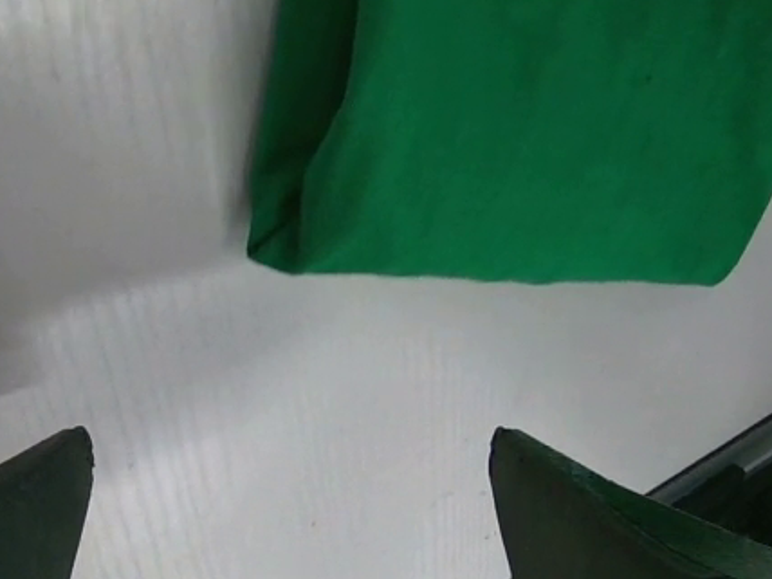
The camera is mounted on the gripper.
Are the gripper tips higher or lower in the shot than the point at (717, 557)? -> Higher.
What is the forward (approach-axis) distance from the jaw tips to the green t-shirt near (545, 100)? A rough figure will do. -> Approximately 9 cm.
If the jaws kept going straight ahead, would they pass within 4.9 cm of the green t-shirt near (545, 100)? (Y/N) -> N.
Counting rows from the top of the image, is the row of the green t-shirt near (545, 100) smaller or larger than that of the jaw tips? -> Smaller.
